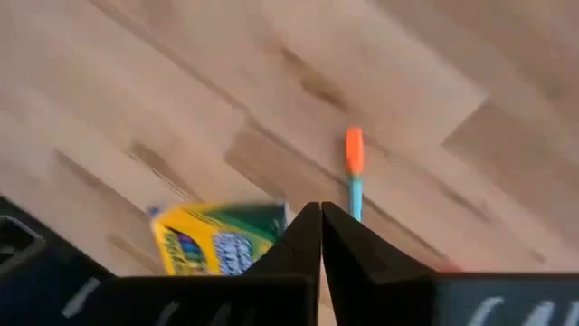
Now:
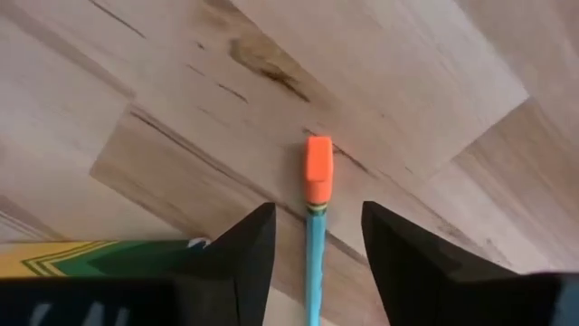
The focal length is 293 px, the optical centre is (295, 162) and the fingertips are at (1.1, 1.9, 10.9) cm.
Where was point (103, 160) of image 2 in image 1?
[231, 151]
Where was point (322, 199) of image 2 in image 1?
[357, 171]
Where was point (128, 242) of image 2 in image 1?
[238, 203]
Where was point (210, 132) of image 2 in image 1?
[290, 132]
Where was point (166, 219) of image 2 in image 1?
[263, 188]
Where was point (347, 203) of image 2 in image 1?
[377, 174]
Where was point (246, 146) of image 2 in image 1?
[311, 139]
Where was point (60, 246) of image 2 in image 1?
[202, 205]
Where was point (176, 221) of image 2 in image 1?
[269, 189]
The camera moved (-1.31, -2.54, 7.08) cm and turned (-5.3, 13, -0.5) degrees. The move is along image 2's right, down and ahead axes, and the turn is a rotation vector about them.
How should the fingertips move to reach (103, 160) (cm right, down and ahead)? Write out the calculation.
In image 1: (231, 151)
Lens distortion: small
Without the rotation = (231, 151) rotated by (5.3, -13, 0.5) degrees = (156, 121)
Disparity in x = 156 - 103 = 53 px
Pixels from centre = 156 - 295 = -139 px
Depth = (focal length * move right - pixels from centre * move ahead) / disparity = (293 * (-1.31) - (-139) * 7.08) / 53 = (-383.83 - (-984.12)) / 53 = 600.29 / 53 = 11.3 cm
Right of the camera = (x - centre x) * depth / focal length = (103 - 295) * 11.3 / 293 = -7.4 cm
Down from the camera = (y - centre y) * depth / focal length = (160 - 162) * 11.3 / 293 = -0.1 cm
Offset = (right, down, depth) - fingertips = (-7.4, -0.1, 11.3) - (1.1, 1.9, 10.9) = (-8.5, -2.0, 0.4) cm
If I closed now, would that point be between the fingertips? no
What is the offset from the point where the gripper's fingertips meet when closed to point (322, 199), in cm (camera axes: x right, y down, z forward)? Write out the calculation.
In image 1: (357, 171)
Lens distortion: small
Without the rotation = (357, 171) rotated by (5.3, -13, 0.5) degrees = (290, 144)
Disparity in y = 144 - 199 = -55 px
Pixels from centre = 144 - 162 = -18 px
Depth = (focal length * move down - pixels from centre * move ahead) / disparity = (293 * (-2.54) - (-18) * 7.08) / (-55) = (-744.22 - (-127.44)) / (-55) = -616.78 / (-55) = 11.2 cm
Right of the camera = (x - centre x) * depth / focal length = (322 - 295) * 11.2 / 293 = 1.0 cm
Down from the camera = (y - centre y) * depth / focal length = (199 - 162) * 11.2 / 293 = 1.4 cm
Offset = (right, down, depth) - fingertips = (1.0, 1.4, 11.2) - (1.1, 1.9, 10.9) = (-0.1, -0.5, 0.3) cm
If I closed now, would that point be between the fingertips? yes
